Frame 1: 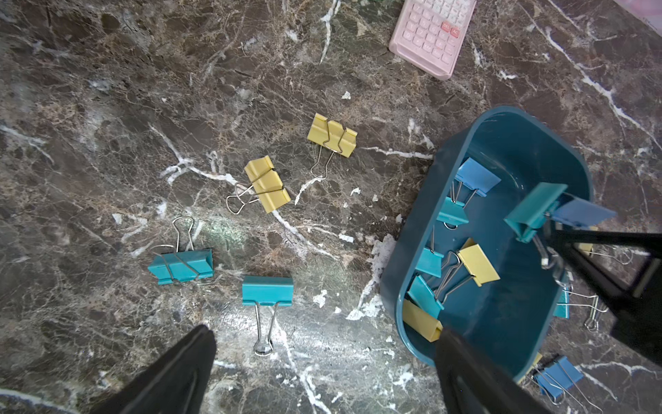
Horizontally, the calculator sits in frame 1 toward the right.
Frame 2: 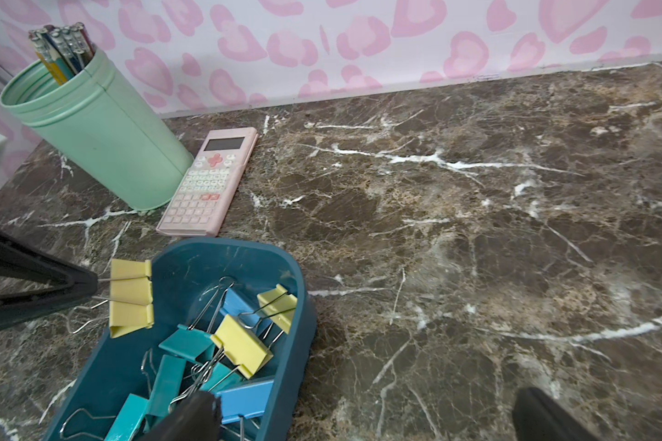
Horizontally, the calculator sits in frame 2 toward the left.
